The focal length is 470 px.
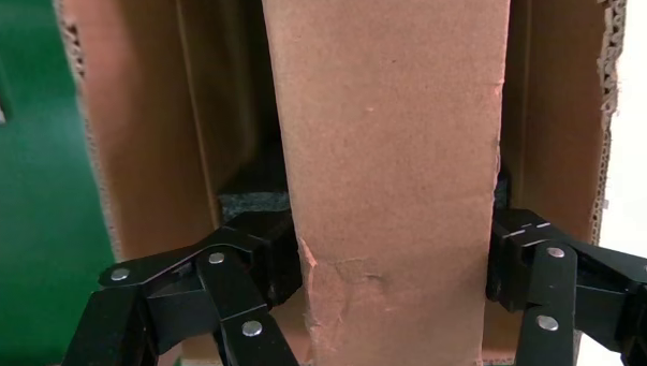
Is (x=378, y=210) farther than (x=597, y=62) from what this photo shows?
No

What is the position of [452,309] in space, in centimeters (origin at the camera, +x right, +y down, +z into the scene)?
(3.8, 3.7, 13.4)

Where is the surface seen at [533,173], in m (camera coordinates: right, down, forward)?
(0.174, -0.008, 0.374)

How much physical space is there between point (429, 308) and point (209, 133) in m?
0.346

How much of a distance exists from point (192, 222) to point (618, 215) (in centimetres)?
40.6

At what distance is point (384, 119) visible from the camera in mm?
114

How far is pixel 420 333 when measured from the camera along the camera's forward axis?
0.137 m

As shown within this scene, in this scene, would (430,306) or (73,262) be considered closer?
(430,306)

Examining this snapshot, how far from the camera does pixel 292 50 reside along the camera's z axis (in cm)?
10.9

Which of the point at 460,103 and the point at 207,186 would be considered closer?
the point at 460,103

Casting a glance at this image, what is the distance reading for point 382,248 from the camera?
127mm

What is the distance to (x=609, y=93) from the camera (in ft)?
0.776

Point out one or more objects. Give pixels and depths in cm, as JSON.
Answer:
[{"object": "small box", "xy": [393, 161], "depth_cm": 11.8}]

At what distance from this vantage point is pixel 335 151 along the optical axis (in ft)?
0.385

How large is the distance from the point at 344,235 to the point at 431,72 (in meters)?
0.048

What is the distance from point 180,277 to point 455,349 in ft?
0.271

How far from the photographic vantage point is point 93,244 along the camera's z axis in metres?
1.066

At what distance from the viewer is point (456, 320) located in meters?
0.136
